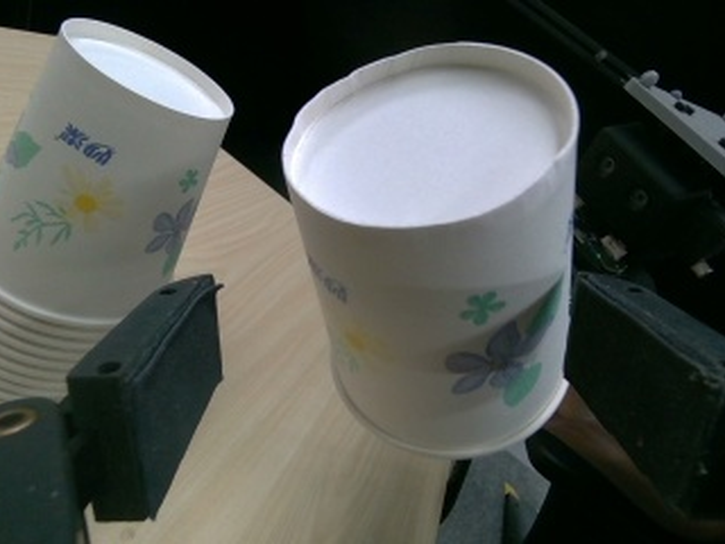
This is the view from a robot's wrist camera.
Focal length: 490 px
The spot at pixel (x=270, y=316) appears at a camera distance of 40 cm.
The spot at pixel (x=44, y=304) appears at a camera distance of 15 cm.
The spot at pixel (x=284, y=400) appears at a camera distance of 34 cm.
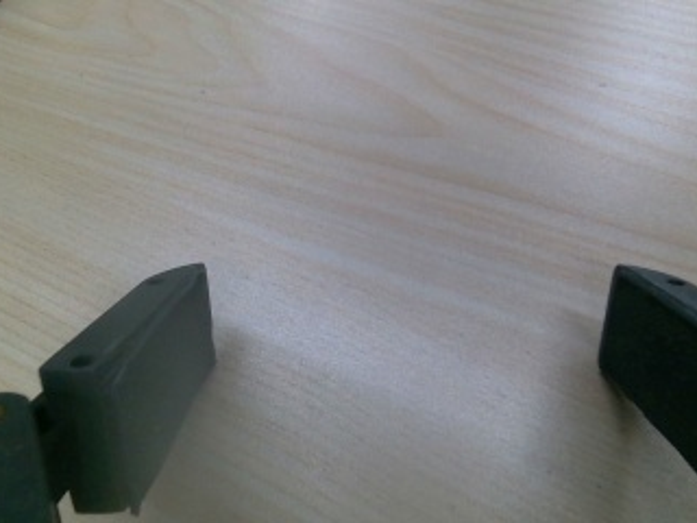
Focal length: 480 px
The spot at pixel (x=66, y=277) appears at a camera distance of 11 cm.
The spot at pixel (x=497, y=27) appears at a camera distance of 15 cm.
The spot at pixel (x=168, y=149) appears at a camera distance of 13 cm.
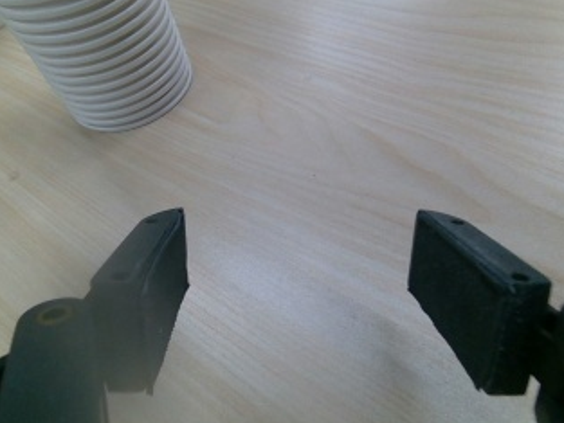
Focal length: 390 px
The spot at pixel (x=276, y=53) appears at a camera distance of 22 cm.
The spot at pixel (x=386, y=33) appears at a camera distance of 22 cm.
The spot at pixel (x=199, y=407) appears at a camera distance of 13 cm.
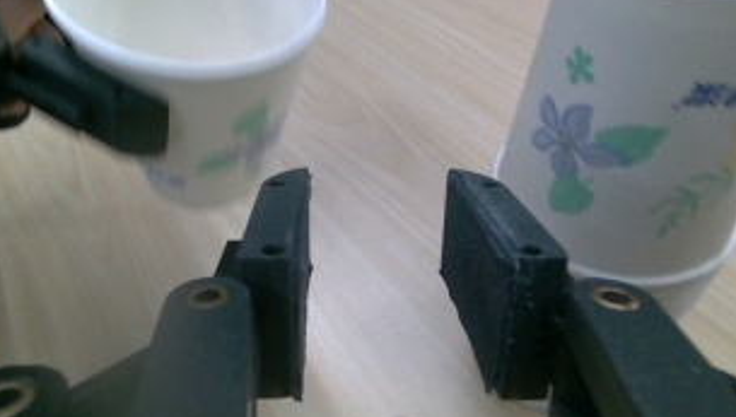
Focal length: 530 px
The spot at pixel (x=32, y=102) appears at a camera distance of 13 cm.
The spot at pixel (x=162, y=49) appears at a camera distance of 17 cm.
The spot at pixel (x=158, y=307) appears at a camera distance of 27 cm.
